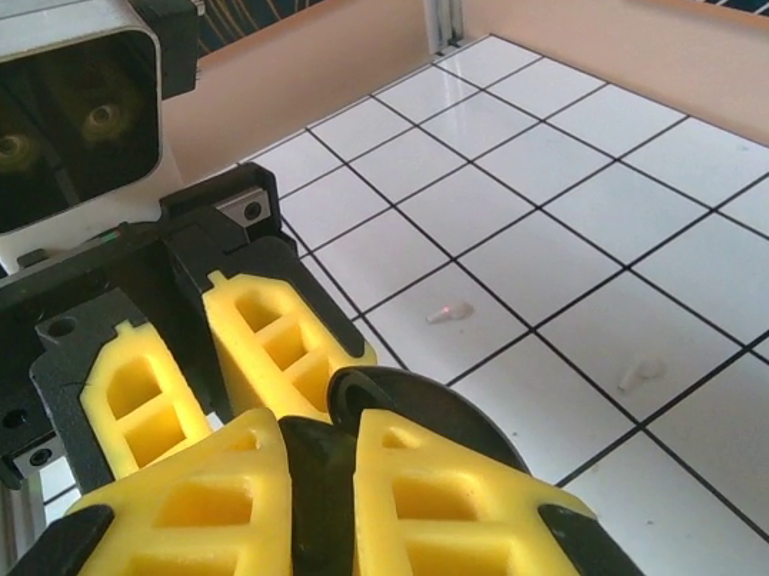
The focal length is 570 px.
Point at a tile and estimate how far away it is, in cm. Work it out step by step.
Pixel: (529, 390)
Edges: (497, 357), (590, 456)
Apparent span = sqrt((590 - 497)^2 + (456 - 357)^2) = 136 px
Actual span ≈ 9.2 cm
Distance = focal length * actual span / apparent span = 570 * 9.2 / 136 = 38.6 cm
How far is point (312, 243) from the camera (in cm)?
58.0
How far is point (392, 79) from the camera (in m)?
0.77
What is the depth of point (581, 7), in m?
0.63
